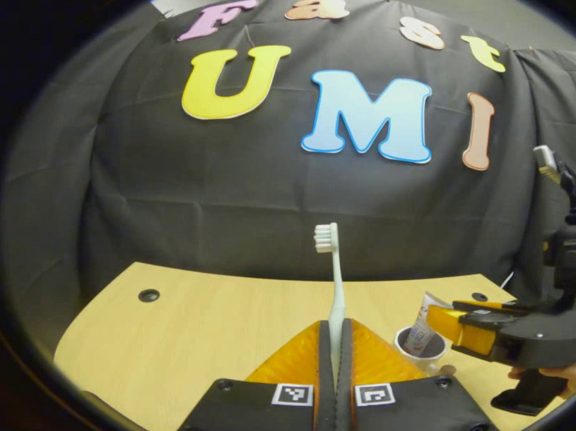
> Estimate how far from the lens the wooden desk at (x=201, y=325) is. (in centimetres) Answer in a sentence.
I'd estimate 37.0 centimeters.
> Camera-to-toothbrush at (x=338, y=305) range in centimetres? Tell me briefly.
Depth: 13.9 centimeters.
> Checking: how far is the wooden desk at (x=201, y=325) from the spot at pixel (x=242, y=264) in centimetres? Tell me briefly.
Around 33.7 centimeters, point to point.
> Depth to the spot at pixel (x=304, y=91), please. (in centimetres) Answer in a sentence.
It's about 57.4 centimeters away.
